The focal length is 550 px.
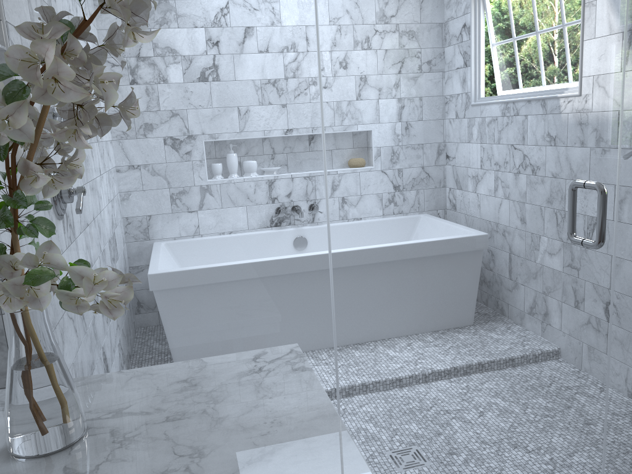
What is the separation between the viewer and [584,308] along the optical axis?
398 cm

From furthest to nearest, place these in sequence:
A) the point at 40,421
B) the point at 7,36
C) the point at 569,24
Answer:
1. the point at 569,24
2. the point at 7,36
3. the point at 40,421

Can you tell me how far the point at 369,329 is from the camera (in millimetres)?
4283

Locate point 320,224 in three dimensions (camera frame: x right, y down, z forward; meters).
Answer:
(0.04, -0.12, 5.23)

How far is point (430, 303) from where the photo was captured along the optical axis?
435 centimetres

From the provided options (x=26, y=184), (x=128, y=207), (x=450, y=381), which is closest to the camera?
(x=26, y=184)

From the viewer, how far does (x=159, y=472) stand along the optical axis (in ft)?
2.62

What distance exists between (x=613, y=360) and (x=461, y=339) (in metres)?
1.03

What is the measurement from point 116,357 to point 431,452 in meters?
2.50

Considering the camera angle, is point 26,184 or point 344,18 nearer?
point 26,184

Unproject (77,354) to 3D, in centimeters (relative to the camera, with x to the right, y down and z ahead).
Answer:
(-161, 80, 370)

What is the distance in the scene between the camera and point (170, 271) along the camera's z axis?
4.53 m

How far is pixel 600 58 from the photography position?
4412mm

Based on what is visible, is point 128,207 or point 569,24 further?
point 128,207

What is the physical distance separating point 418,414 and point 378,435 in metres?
0.30

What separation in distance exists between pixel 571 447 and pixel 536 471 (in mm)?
337

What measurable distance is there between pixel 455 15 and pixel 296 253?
2.93 metres

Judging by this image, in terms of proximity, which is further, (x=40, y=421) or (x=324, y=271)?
(x=324, y=271)

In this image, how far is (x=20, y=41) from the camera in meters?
4.13

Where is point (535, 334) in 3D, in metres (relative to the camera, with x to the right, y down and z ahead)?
(1.70, 0.75, 4.23)

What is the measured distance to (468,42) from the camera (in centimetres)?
539

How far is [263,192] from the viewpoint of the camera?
5321 millimetres

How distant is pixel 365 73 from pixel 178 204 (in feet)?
7.54
